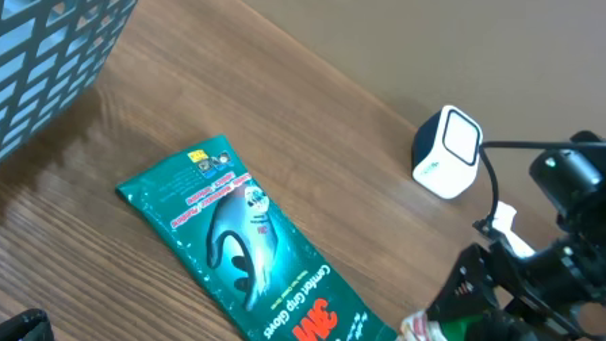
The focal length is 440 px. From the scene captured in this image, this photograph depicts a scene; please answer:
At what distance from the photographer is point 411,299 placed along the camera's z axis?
1.764ft

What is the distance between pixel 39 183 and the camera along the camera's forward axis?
1.148 ft

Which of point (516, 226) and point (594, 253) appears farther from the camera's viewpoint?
point (516, 226)

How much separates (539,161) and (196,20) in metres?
0.464

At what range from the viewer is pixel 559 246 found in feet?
1.327

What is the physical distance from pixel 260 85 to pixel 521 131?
1.569ft

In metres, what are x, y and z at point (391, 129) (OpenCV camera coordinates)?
(0.148, -0.070, 0.760)

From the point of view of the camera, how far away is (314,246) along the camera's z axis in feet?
1.626

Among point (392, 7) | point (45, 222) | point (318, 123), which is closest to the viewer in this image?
point (45, 222)

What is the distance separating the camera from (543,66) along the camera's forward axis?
2.348 ft

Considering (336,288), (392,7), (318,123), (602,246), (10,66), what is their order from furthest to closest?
(392,7), (318,123), (336,288), (602,246), (10,66)

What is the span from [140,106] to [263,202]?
6.67 inches

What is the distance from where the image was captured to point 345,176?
1.986 feet

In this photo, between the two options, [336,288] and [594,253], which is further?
[336,288]

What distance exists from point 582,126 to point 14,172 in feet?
2.704

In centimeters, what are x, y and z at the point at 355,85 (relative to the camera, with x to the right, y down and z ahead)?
(8.8, -14.6, 77.4)

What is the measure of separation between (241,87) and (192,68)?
0.230 ft

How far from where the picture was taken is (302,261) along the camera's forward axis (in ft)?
1.471

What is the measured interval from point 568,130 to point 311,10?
480mm

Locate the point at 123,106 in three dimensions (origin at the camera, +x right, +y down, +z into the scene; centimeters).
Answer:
(-19.0, -6.8, 45.1)

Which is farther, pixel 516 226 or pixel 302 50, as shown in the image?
pixel 516 226

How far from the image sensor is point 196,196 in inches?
16.21

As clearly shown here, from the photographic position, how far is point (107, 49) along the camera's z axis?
1.269 ft
